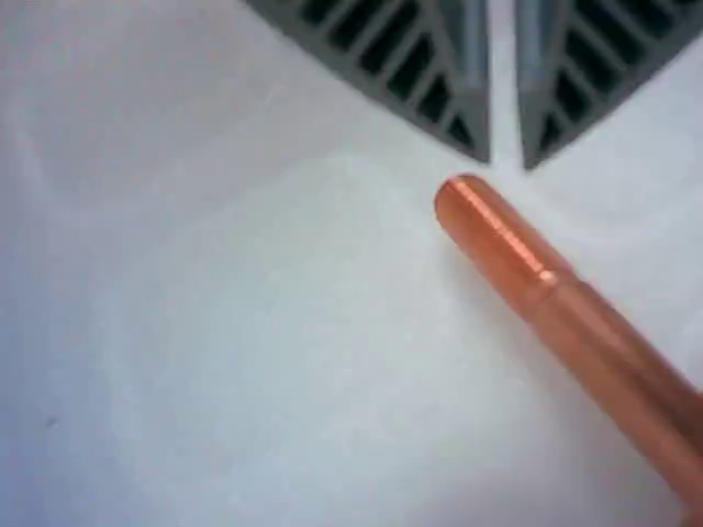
What distance is the spot at (56, 108) from the camera at? 14.9 centimetres
What's the depth to the spot at (69, 78)? 14.7 centimetres
